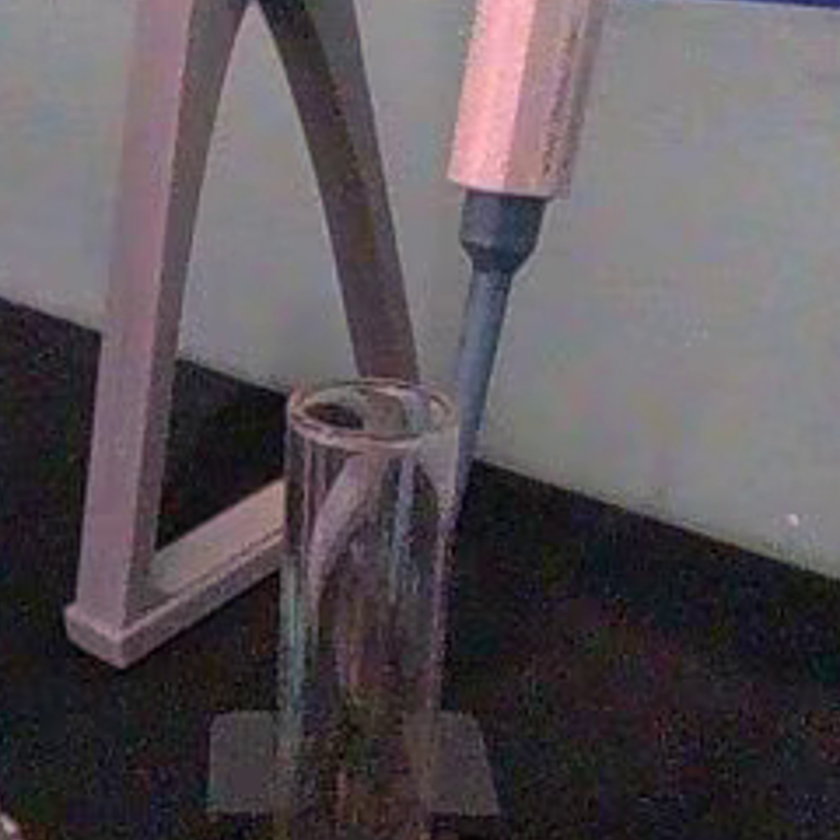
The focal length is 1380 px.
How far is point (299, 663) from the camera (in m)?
0.136
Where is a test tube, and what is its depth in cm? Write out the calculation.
Pixel: (386, 474)
Edges: (280, 702), (434, 709)
Apparent size = sqrt((434 - 280)^2 + (709 - 702)^2) = 154 px
True size: about 1.5 cm
Distance = focal length * true size / apparent size = 1380 * 1.5 / 154 = 13.4 cm
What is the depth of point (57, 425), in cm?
56.7
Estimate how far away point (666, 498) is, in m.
0.482
